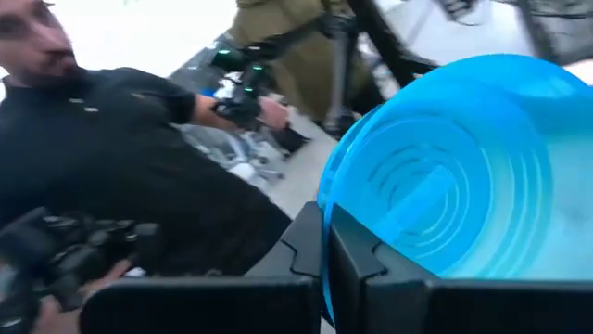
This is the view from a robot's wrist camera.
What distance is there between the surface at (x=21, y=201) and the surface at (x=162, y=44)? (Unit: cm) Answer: The distance is about 382.3 centimetres.
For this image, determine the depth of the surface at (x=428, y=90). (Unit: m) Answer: 0.119 metres from the camera.
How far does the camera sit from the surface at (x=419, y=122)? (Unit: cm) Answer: 13.0 centimetres from the camera.
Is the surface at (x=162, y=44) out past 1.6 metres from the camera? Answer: Yes.
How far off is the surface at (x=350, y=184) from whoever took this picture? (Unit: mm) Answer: The surface at (x=350, y=184) sits about 126 millimetres away.
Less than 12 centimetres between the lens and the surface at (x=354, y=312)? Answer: Yes.
